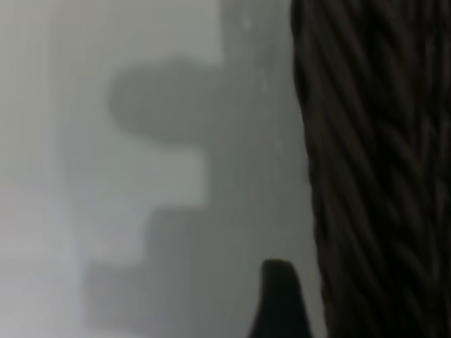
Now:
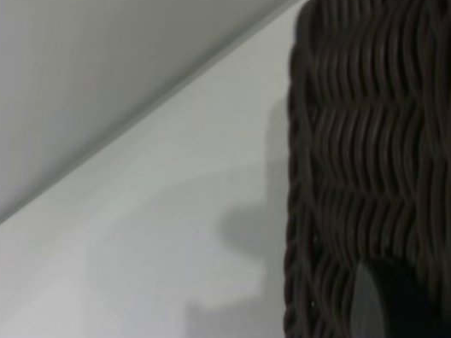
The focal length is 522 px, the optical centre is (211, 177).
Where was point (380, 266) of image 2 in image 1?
on the gripper
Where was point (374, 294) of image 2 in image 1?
on the gripper
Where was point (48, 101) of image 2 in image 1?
out of view
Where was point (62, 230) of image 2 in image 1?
out of view
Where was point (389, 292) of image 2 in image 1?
on the gripper
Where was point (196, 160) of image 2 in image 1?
out of view
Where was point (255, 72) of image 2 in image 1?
out of view
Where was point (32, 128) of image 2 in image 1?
out of view
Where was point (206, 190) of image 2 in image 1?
out of view
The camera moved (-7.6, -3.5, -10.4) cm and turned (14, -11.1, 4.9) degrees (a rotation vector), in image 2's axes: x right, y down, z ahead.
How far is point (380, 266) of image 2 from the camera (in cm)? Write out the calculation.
In image 1: it moves with the camera, so can't triangulate
Depth: about 12.2 cm
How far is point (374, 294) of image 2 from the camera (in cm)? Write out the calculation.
In image 1: it moves with the camera, so can't triangulate
Depth: about 10.8 cm
